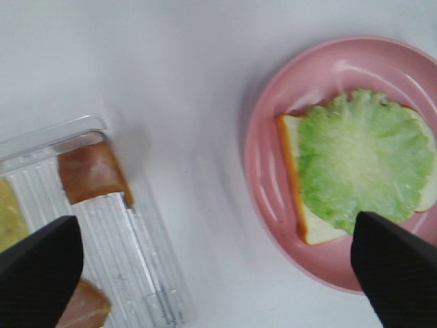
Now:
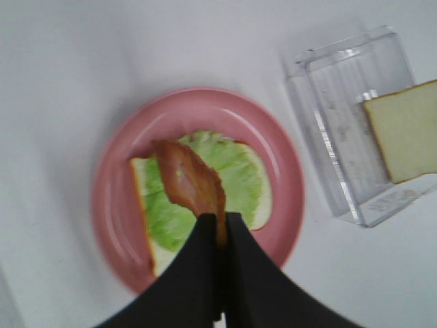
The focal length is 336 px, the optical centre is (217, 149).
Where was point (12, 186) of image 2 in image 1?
[164, 134]
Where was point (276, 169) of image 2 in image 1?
out of view
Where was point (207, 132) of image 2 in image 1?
[368, 92]
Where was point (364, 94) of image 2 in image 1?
out of view
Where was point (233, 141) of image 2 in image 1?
[399, 104]
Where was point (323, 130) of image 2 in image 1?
out of view
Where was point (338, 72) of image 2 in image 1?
out of view
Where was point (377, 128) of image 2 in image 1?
out of view
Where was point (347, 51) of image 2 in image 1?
out of view
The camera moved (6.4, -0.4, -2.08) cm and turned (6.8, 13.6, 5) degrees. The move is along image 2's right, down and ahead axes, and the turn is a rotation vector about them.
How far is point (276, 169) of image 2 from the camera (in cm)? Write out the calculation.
In image 1: out of view, so can't triangulate
Depth ≈ 36.4 cm
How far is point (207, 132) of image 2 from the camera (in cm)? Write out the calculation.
In image 1: (368, 92)
Lens distortion: small
Without the rotation = (368, 92) rotated by (-6.8, -13.6, -5) degrees = (275, 127)
Shift in x = 275 - 207 = 68 px
Pixels from centre = 275 - 217 = 58 px
Depth = (focal length · move right - pixels from centre · move ahead) / shift = (336 · 6.4 - 58 · (-2.08)) / 68 = (2150.4 - (-120.64)) / 68 = 2271.04 / 68 = 33.4 cm
